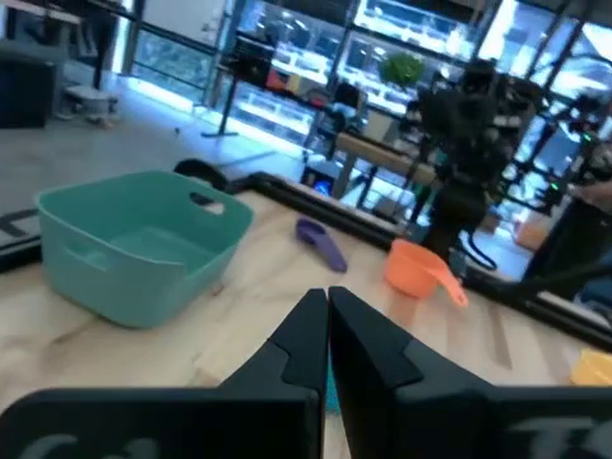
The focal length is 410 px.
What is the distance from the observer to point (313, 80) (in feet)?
13.108

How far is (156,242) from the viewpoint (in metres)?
0.506

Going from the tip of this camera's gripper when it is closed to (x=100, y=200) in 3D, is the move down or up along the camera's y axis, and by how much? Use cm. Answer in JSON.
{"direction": "up", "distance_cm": 5.1}

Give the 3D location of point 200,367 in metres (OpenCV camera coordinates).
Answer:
(-0.090, 0.119, 0.349)

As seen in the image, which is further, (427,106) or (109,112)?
(109,112)

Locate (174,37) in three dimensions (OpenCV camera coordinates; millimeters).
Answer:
(-1492, -2165, 4604)

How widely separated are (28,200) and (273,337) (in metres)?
2.558

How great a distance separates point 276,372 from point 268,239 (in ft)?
1.889

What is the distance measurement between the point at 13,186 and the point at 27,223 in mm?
455

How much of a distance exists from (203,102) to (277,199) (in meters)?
4.217

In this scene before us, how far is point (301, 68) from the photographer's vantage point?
400.9 centimetres

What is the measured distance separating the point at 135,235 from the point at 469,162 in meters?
0.453

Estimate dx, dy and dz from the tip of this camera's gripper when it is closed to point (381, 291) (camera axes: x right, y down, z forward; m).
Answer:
(0.103, 0.068, 0.487)

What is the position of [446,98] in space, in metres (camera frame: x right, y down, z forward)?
(0.203, -0.189, 0.608)

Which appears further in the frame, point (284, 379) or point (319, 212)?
point (319, 212)

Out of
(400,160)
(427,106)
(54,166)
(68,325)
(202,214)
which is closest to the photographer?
(68,325)

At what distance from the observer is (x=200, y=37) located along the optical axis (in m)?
4.473

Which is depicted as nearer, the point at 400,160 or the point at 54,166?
the point at 400,160

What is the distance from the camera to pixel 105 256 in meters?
0.325

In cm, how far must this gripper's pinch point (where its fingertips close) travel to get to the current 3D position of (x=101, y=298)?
30.0

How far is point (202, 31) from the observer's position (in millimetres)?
4455

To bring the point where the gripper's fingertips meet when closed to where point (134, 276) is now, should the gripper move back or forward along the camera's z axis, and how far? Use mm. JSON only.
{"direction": "forward", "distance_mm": 218}

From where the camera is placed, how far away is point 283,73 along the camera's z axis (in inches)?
159.70

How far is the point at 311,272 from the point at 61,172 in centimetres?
257.2

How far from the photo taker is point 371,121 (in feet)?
7.358

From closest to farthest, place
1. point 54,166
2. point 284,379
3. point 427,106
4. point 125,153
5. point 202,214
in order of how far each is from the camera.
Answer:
1. point 284,379
2. point 202,214
3. point 427,106
4. point 54,166
5. point 125,153

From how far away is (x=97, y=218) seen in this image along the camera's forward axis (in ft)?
1.416
